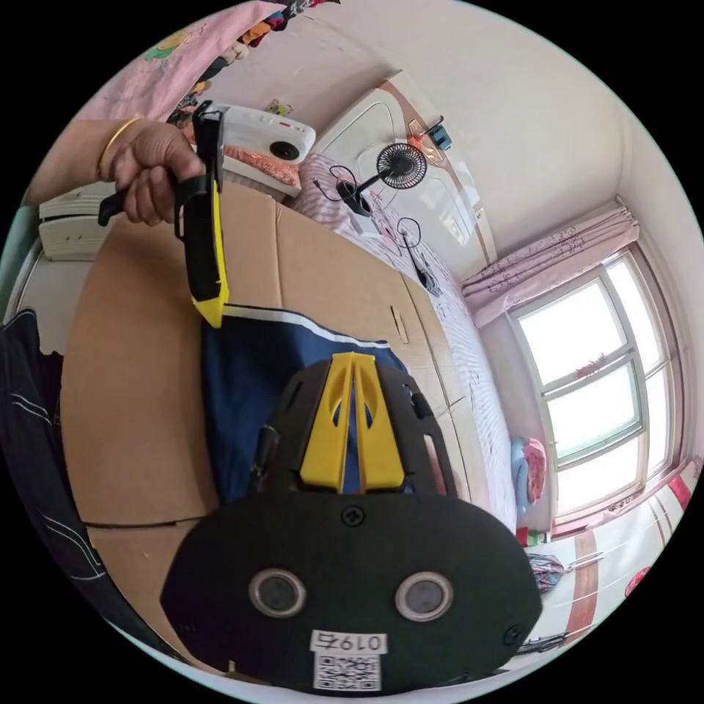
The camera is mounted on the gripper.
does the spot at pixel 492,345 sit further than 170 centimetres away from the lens yes
